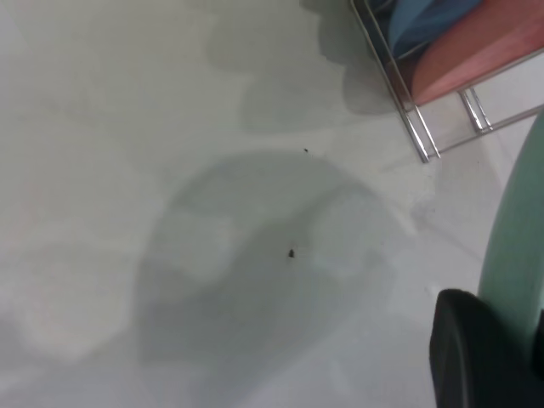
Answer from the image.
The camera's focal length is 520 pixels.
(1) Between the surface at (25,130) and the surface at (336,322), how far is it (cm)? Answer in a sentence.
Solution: My estimate is 18.2 cm.
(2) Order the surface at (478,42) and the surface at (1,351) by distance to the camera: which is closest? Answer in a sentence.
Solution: I'd say the surface at (1,351).
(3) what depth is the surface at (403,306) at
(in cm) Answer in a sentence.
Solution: It's about 32.6 cm away.
